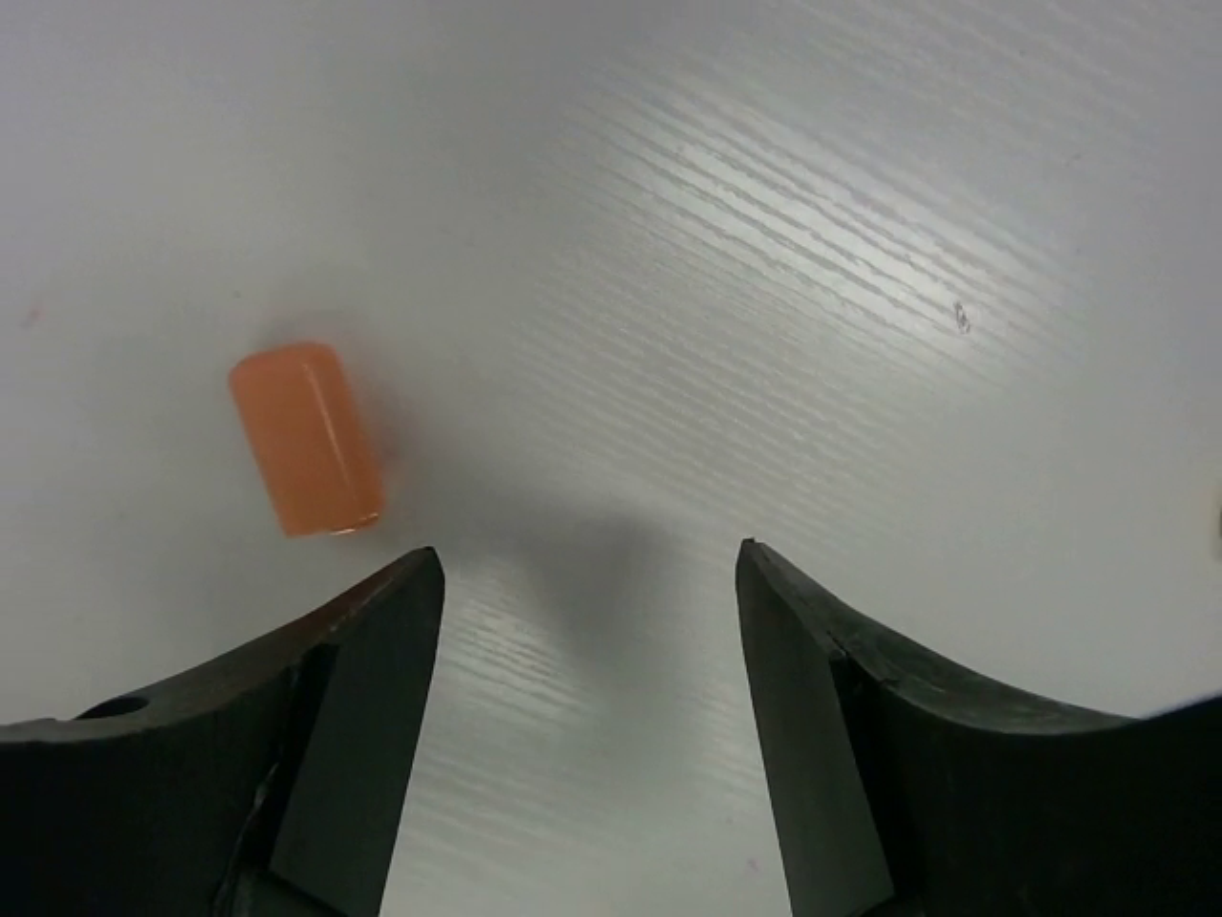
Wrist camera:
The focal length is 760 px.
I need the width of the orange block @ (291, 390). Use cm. I'd put it at 2.3 centimetres.
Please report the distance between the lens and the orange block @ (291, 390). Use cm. Approximately 16.1 centimetres.
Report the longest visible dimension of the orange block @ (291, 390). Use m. 0.042 metres or so.
